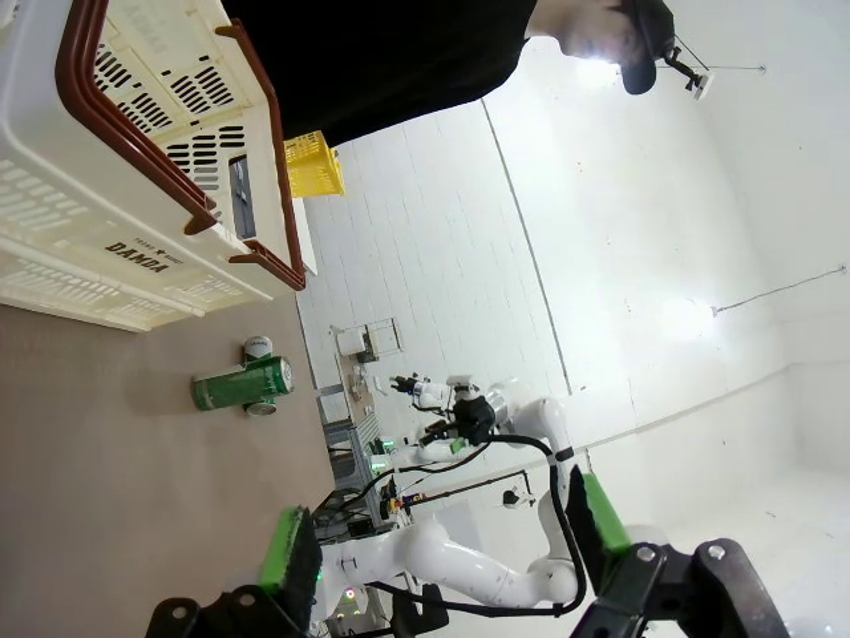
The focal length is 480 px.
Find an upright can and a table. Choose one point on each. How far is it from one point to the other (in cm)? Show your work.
Upright can: pixel (241, 386), depth ≈ 57.9 cm
Table: pixel (108, 505), depth ≈ 34.3 cm
Difference across the image ≈ 9.7 cm
Depth difference = 57.9 − 34.3 = 23.6 cm
Straight-line distance = √(difference across the image² + depth difference²) = √(9.7² + 23.6²) = 25.5 cm
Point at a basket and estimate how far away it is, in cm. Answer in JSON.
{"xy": [121, 200], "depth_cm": 20.1}
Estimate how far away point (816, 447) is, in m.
3.55
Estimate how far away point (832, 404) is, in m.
3.32
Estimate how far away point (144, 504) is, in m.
0.40
